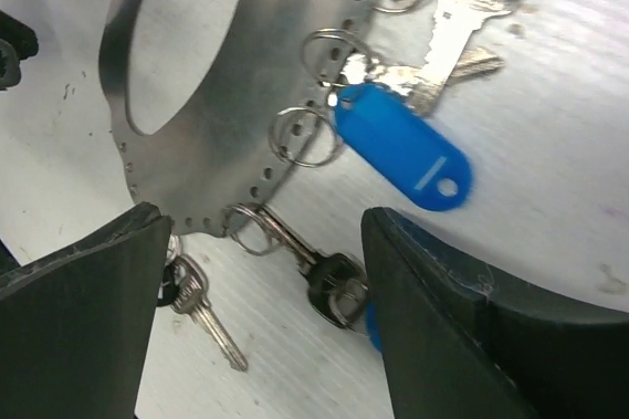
> Not the length, the width: how wide is the blue-tagged key at <401, 146> (inches)? Number only.
0.8
> How big is the blue-tagged key at <401, 146> along its longest side (inches)? Number only.
1.9
